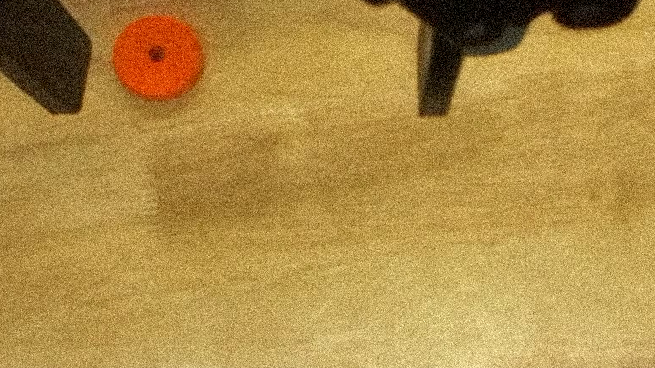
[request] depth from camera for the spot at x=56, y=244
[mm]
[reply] 271
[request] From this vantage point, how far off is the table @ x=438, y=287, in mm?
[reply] 274
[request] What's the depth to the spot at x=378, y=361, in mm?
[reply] 270
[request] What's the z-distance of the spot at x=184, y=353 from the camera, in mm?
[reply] 269
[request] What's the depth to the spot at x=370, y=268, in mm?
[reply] 274
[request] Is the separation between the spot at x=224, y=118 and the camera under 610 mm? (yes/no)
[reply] yes
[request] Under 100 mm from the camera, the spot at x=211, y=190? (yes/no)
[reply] no
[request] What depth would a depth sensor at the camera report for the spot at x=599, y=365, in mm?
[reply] 274
